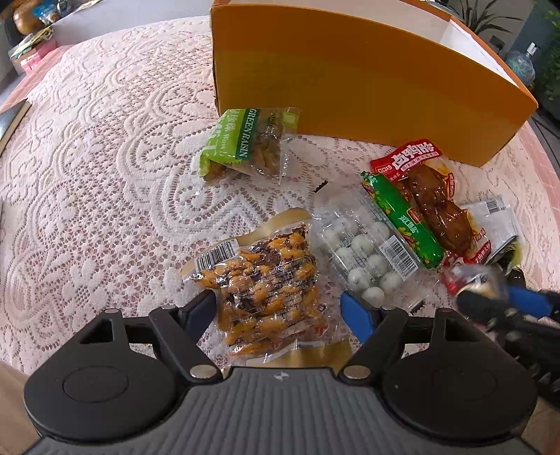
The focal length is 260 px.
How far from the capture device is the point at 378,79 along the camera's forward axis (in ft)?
0.51

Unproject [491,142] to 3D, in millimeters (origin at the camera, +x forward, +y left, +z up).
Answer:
(189, -214, 93)

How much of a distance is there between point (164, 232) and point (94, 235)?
2.47 inches

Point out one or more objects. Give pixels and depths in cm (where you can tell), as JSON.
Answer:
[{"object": "green raisin packet", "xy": [245, 139], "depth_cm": 16.0}, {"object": "open orange box", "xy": [349, 73], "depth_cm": 15.3}, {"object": "lace tablecloth", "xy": [105, 175]}, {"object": "green sausage", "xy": [410, 221], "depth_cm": 16.8}]

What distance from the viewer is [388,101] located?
17.2 centimetres

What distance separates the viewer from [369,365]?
0.06 m

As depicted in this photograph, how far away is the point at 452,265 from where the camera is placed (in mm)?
171

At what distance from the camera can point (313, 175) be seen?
20.0 cm

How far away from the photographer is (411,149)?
20.3cm

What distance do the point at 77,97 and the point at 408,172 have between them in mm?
397

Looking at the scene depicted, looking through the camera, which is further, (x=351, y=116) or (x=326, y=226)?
(x=351, y=116)

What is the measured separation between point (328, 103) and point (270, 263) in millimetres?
129

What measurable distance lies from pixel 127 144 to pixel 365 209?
211 mm

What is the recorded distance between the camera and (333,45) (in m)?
0.13

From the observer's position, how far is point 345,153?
0.21 metres

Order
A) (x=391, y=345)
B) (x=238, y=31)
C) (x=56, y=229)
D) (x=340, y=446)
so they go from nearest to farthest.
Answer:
(x=340, y=446), (x=391, y=345), (x=238, y=31), (x=56, y=229)

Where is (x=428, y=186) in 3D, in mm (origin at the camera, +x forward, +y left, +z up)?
(185, -119, 39)

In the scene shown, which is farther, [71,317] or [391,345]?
[71,317]
